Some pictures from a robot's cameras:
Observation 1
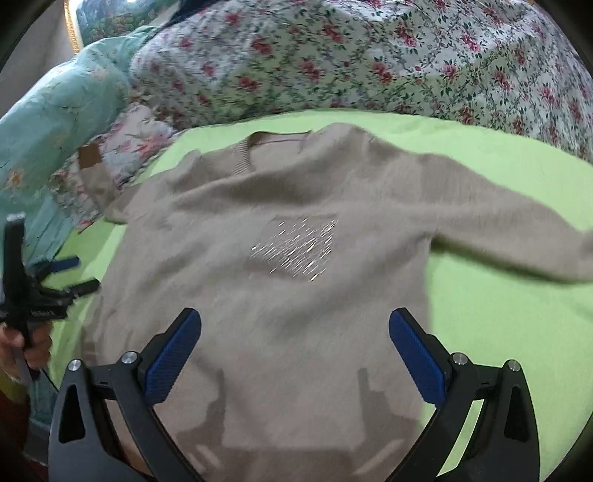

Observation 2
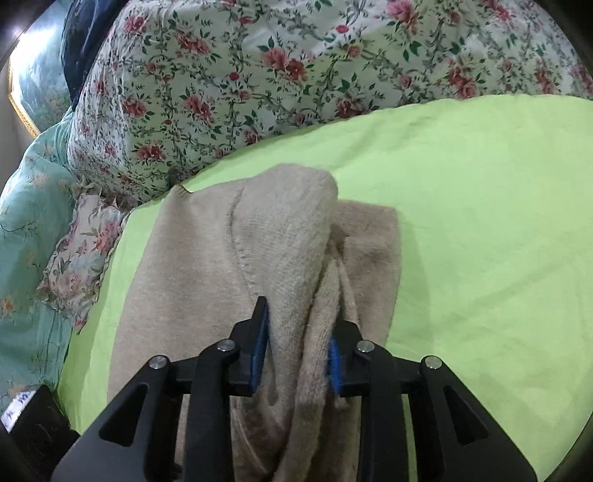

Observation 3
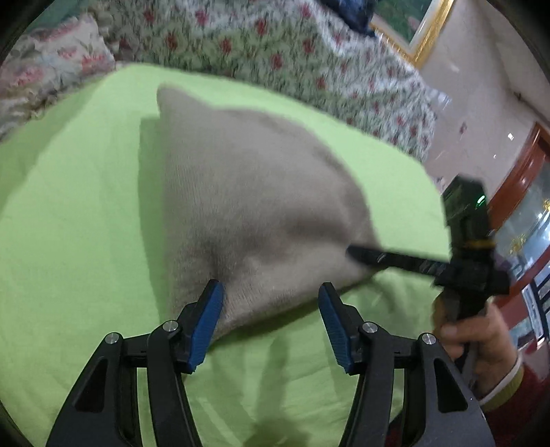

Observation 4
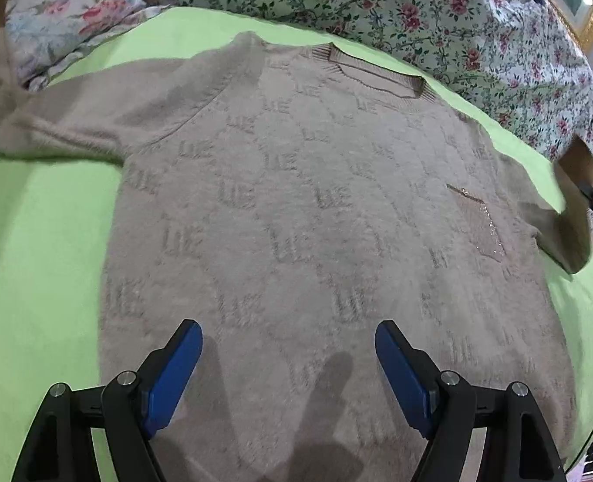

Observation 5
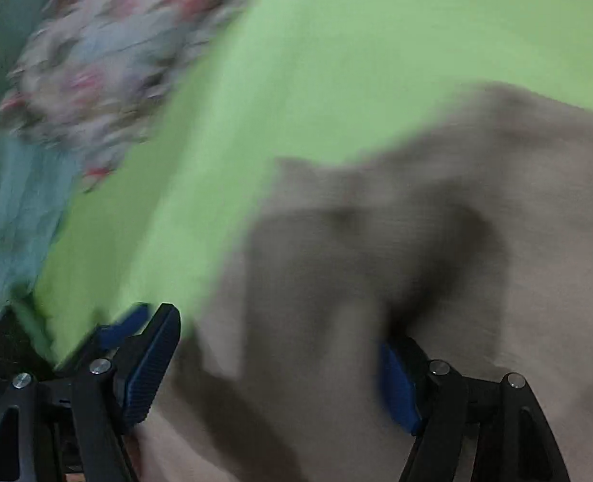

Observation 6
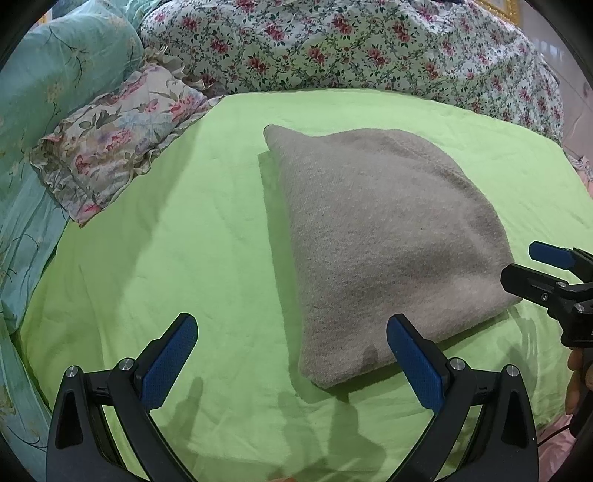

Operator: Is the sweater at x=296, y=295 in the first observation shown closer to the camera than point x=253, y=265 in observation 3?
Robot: no
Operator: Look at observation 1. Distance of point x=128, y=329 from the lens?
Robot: 222 mm
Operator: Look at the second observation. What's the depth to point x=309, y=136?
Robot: 245 mm
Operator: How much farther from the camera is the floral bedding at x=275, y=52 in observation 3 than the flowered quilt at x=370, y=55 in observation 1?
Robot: 125 mm
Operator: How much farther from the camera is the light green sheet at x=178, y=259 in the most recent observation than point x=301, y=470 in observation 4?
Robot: 133 mm
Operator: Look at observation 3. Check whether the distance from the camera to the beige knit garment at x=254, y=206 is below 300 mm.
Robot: yes
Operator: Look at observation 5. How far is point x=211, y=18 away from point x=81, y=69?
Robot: 158 mm
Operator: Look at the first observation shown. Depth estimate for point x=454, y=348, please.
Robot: 141 mm
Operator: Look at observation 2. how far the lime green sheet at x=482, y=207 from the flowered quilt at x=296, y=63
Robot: 223 mm
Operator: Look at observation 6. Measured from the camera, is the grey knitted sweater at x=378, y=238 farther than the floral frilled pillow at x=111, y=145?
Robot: no
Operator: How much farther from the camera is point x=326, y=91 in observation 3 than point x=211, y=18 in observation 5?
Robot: 347 mm
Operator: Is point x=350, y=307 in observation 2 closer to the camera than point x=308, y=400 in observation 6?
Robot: yes
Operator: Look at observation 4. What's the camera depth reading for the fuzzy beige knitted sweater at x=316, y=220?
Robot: 173 mm
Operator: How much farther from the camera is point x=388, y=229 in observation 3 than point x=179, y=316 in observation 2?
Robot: 190 mm
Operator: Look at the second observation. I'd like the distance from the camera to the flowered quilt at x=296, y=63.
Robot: 188 mm
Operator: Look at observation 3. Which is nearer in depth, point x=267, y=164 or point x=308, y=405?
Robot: point x=308, y=405
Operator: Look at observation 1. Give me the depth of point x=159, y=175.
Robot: 463 mm
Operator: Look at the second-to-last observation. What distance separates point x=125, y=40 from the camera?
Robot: 194 mm
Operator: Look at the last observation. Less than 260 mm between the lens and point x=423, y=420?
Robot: yes
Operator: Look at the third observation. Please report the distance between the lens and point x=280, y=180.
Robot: 171 mm
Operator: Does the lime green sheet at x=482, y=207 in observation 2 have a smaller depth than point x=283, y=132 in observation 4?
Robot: yes
